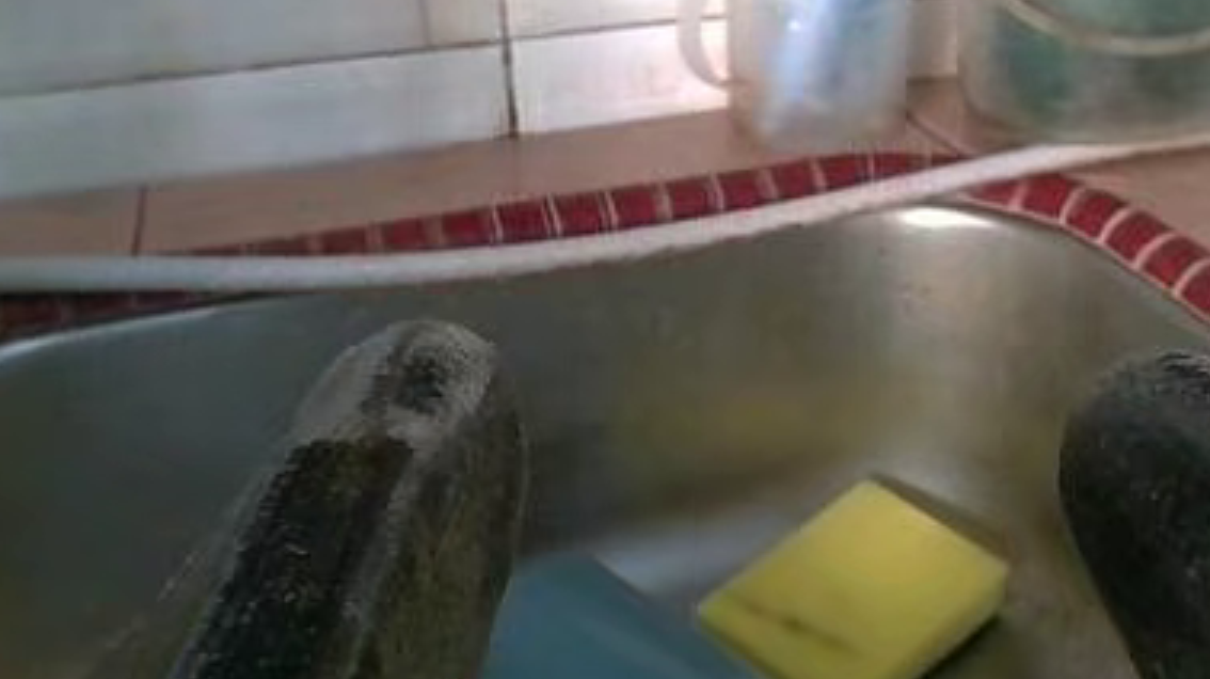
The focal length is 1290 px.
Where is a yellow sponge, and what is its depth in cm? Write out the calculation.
Pixel: (862, 600)
Endpoints: (798, 529), (920, 673)
Apparent size = √((920 − 798)² + (673 − 529)²) = 189 px
Real size ≈ 6.8 cm
Depth = focal length × real size / apparent size = 1290 × 6.8 / 189 = 46.4 cm
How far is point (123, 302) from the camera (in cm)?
38.8
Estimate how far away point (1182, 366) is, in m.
0.10
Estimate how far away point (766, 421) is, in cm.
47.4
